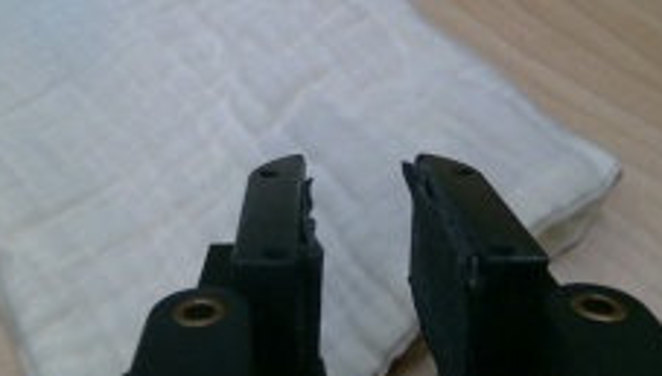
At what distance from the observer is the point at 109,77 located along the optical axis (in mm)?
183

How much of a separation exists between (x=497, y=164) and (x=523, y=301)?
87 millimetres

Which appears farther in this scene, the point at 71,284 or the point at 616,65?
the point at 616,65

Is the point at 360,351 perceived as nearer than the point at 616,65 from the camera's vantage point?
Yes

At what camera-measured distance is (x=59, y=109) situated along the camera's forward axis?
0.179 metres

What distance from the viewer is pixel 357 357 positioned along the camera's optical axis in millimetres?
139

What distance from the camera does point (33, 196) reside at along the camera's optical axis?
0.164 m

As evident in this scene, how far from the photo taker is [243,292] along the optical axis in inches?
2.86

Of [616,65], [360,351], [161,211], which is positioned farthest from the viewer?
[616,65]

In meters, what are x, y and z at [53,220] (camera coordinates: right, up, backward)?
(-0.071, -0.008, -0.161)

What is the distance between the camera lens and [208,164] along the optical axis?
6.54 inches

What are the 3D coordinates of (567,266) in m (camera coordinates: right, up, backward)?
(0.056, -0.018, -0.153)

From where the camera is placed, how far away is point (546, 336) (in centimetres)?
6.9

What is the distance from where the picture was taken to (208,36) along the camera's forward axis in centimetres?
18.5

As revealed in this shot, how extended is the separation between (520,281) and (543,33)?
5.49 inches

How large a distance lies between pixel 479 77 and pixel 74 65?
0.118 meters

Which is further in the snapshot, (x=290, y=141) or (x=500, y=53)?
(x=500, y=53)

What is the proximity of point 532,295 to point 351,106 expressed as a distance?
0.106m

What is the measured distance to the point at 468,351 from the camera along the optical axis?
7.4 cm

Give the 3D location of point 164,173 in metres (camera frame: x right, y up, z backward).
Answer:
(-0.044, 0.004, -0.166)

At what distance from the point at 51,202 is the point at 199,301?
4.35 inches

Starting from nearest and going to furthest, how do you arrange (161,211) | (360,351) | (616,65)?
(360,351), (161,211), (616,65)

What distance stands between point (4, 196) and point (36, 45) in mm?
54
